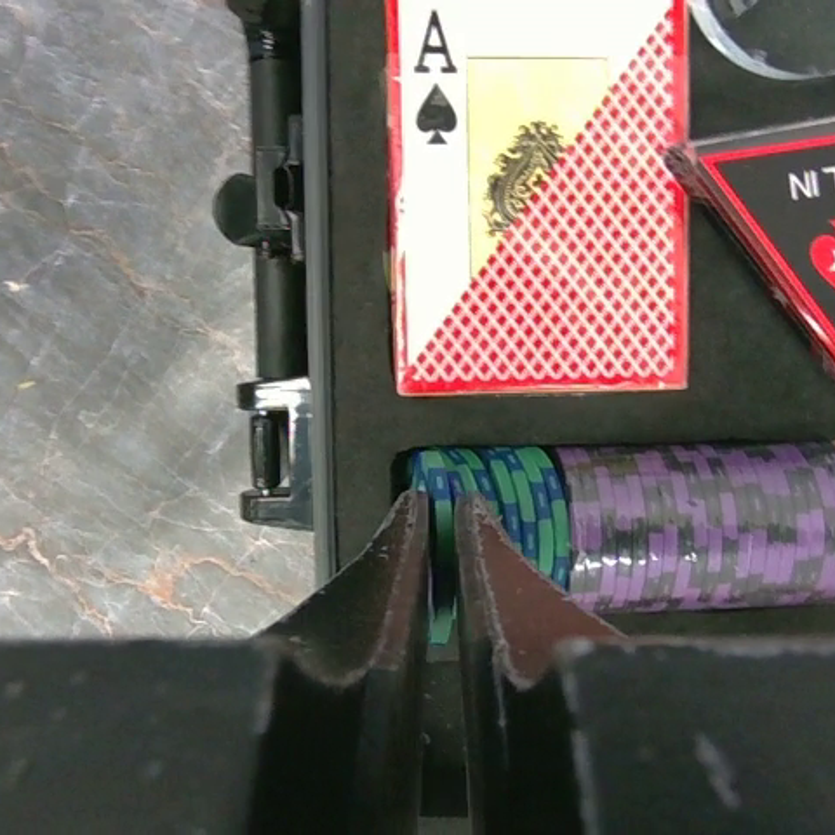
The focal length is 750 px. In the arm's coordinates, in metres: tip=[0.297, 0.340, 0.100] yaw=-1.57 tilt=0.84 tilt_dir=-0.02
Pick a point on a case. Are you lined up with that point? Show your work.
Case: at (338, 430)
Spot straight below the gripper: (441, 497)
Offset right in the image ≈ -0.024 m
Offset up in the image ≈ 0.013 m
Image right, in the arm's axes = (cos(yaw), sin(yaw)) = (cos(-1.57), sin(-1.57)) = (0.001, -1.000)
Image up, in the arm's axes = (-sin(yaw), cos(yaw)) = (1.000, 0.001)
Move = offset right × image right + offset up × image up = -0.024 × (0.001, -1.000) + 0.013 × (1.000, 0.001) = (0.013, 0.024) m
Target = tip + move = (0.297, 0.340) + (0.013, 0.024) = (0.310, 0.364) m
Length of the move = √(0.013² + 0.024²) = 0.027 m
Lined up (within 0.02 m)? 0.027 ≥ 0.02, so no
